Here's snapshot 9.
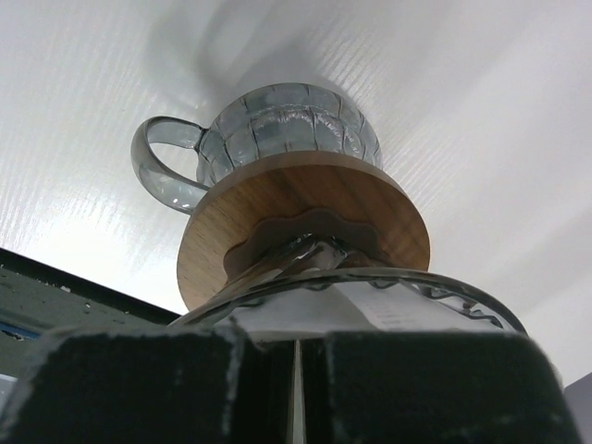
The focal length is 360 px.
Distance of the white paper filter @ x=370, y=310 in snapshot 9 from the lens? Roughly 80 millimeters
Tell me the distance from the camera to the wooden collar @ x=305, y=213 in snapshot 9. Roughly 132 millimeters
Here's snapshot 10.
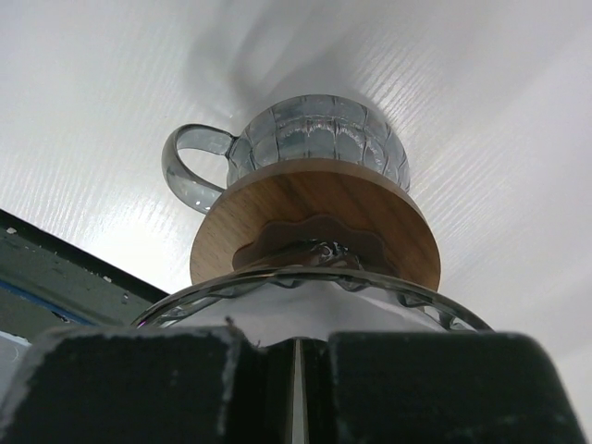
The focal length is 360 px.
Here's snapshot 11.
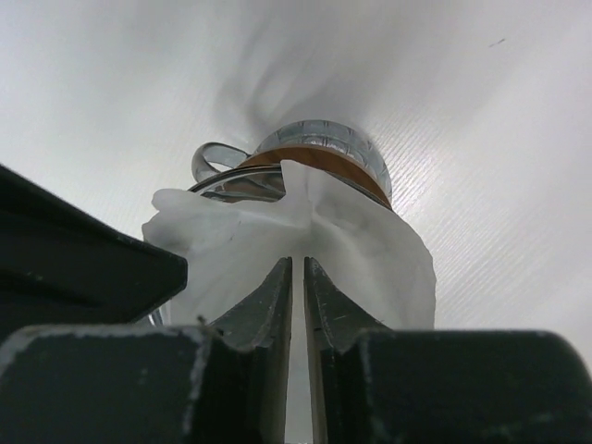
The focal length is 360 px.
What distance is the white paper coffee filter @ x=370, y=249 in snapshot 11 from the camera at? Roughly 151 millimeters
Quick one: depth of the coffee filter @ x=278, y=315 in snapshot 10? Roughly 87 millimeters
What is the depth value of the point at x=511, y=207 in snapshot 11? Roughly 272 millimeters
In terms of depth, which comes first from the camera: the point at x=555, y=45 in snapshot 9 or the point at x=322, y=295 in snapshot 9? The point at x=322, y=295 in snapshot 9
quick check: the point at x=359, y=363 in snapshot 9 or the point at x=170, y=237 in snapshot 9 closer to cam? The point at x=359, y=363 in snapshot 9
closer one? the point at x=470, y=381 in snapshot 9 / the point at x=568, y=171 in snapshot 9 The point at x=470, y=381 in snapshot 9
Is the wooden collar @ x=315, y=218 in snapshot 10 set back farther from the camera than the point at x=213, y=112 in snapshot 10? No
